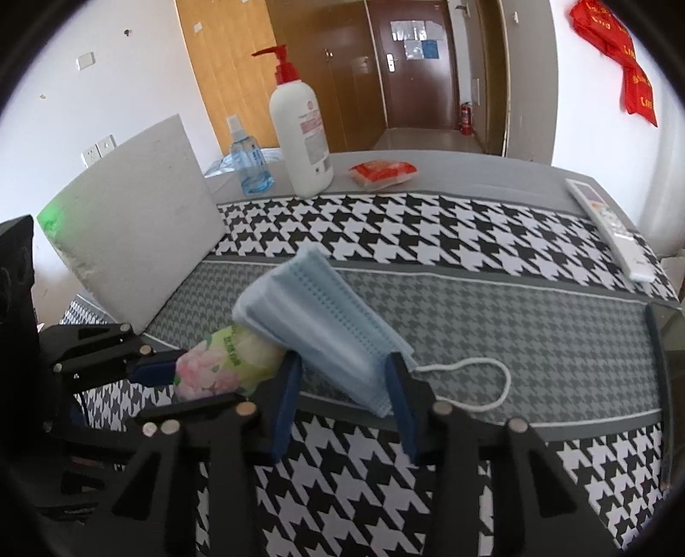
Operator: need distance the tissue pack at (226, 364) to the surface at (199, 309)
I need it in inches. Tell me briefly.
Robot: Estimated: 5.2 in.
Operator: Work out how far the surface at (281, 407) is from the camera's viewpoint. I need it in inches. Tell me briefly.
Robot: 3.1 in from the camera.
Operator: Determine whether the tissue pack at (226, 364) is located at a distance greater than 9 in from the camera.
Robot: No.
Operator: Is the surface at (199, 309) further away from the camera than the surface at (453, 156)?
Robot: No.
